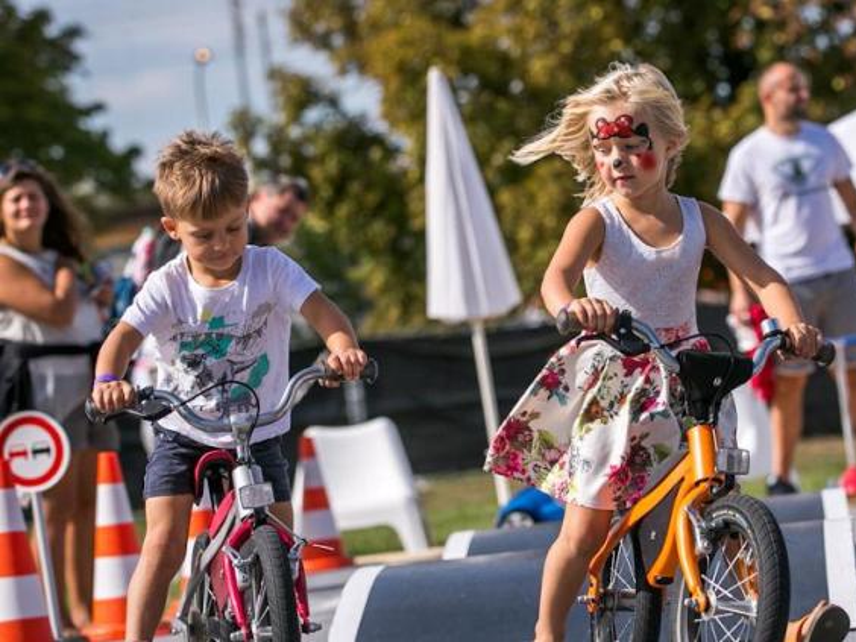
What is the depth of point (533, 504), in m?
16.760
